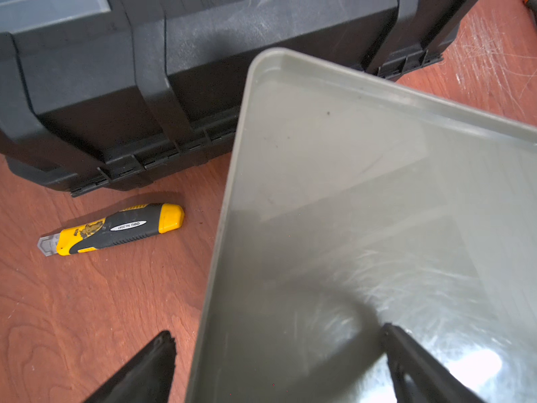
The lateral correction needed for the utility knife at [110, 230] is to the left.
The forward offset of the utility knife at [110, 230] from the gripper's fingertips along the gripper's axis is 15.6 cm.
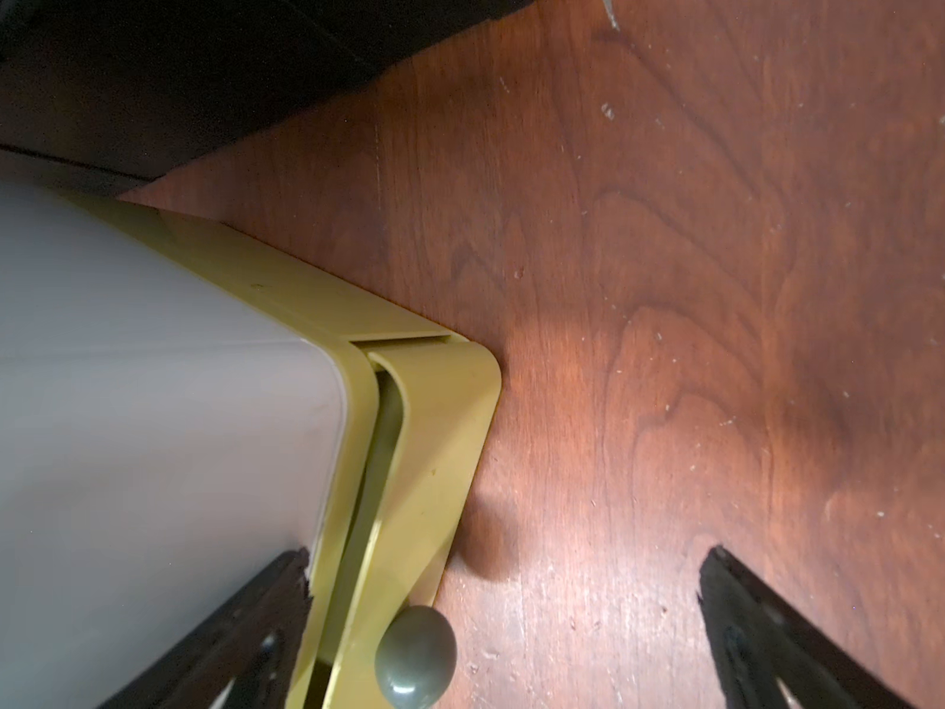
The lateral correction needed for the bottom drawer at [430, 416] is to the left.
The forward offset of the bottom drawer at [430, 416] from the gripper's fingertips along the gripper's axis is 3.2 cm.
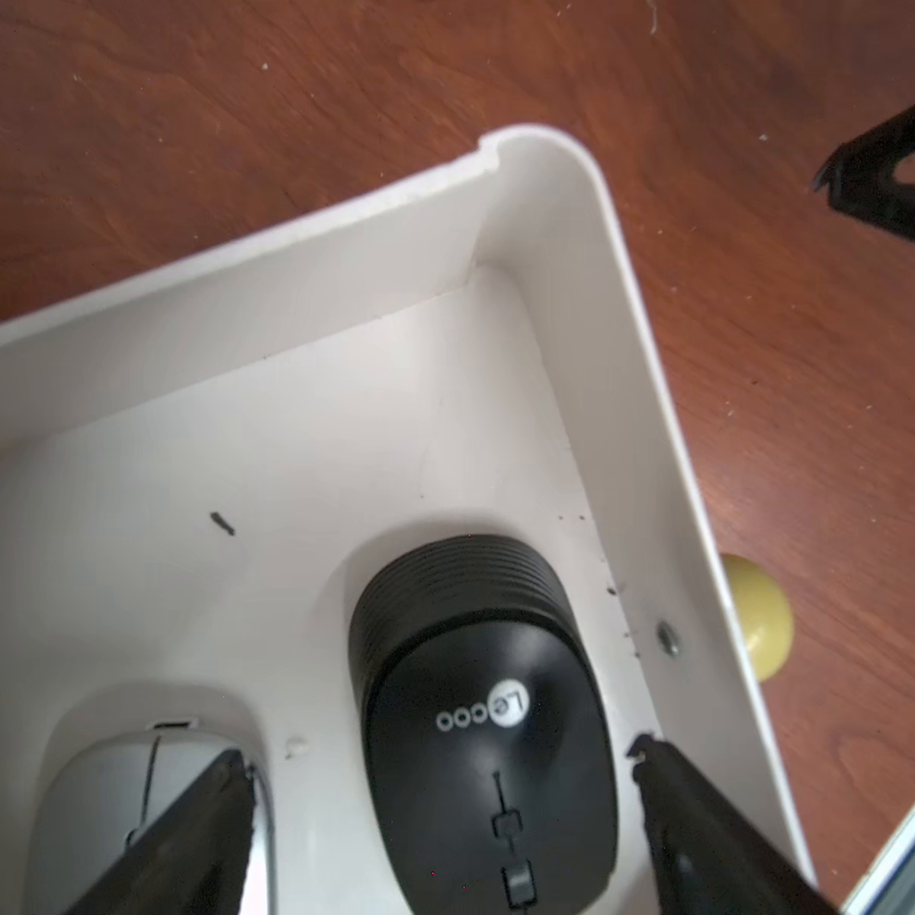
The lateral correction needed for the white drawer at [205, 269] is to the left.
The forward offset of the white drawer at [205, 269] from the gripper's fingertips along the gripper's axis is 2.8 cm.
